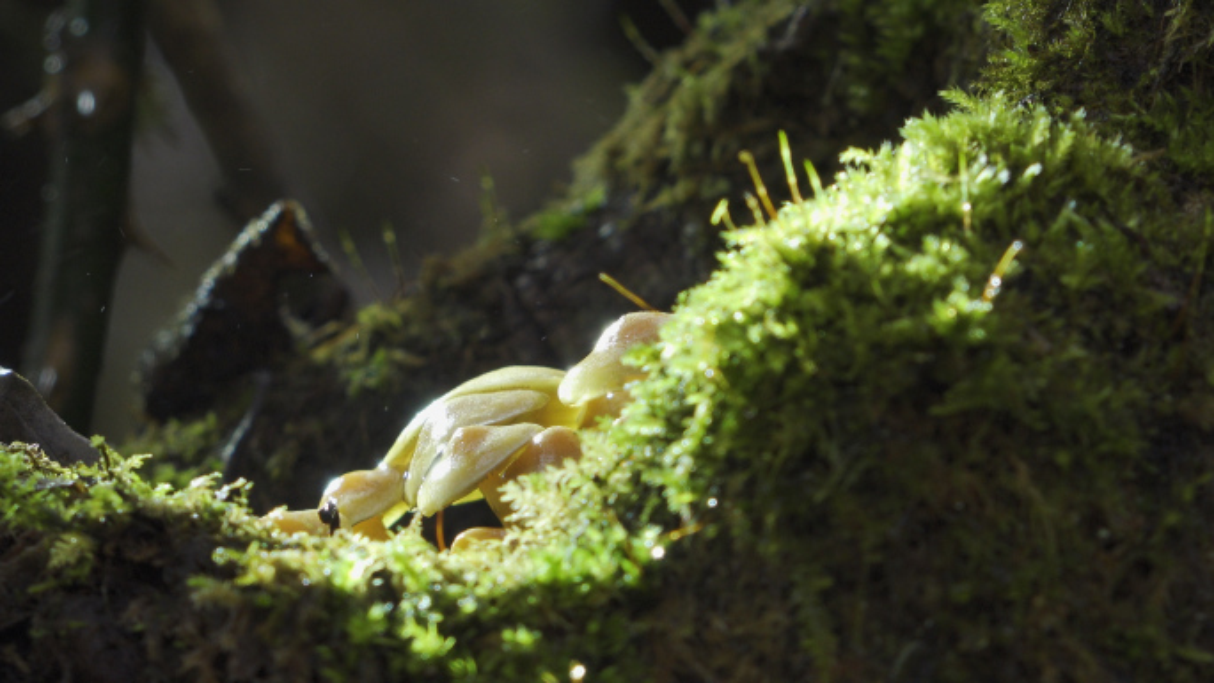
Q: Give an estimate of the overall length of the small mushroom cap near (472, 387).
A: Physically, the small mushroom cap near (472, 387) is about 26 millimeters in length.
